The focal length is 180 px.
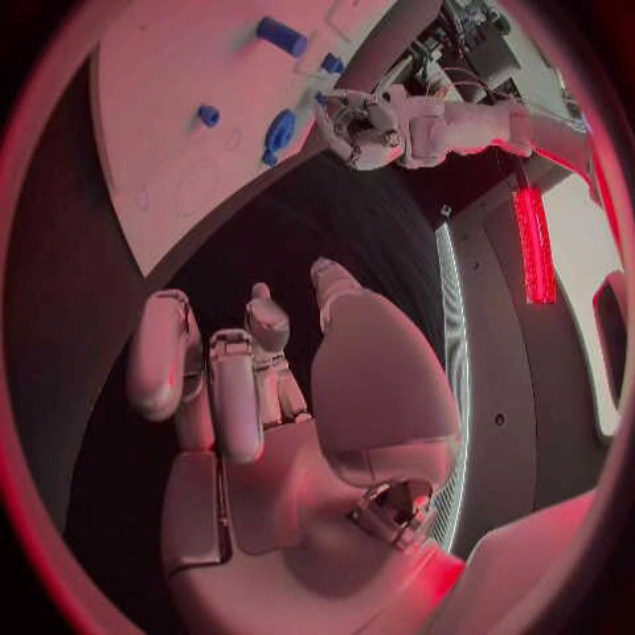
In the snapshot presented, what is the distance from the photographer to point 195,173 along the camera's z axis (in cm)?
14.2

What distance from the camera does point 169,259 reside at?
215 millimetres

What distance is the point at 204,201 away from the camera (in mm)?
191

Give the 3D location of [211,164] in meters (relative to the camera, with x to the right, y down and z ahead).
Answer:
(-0.115, -0.138, 0.155)

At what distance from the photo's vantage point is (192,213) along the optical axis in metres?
0.183

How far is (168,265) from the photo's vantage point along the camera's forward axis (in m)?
0.216

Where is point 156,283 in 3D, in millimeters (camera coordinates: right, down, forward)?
(-233, -40, 206)

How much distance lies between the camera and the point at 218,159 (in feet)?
0.526

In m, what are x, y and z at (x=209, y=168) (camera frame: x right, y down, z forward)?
(-0.117, -0.136, 0.158)

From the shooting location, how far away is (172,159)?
10.3 cm

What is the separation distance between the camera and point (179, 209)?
6.08 inches

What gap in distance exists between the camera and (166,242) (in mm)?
165
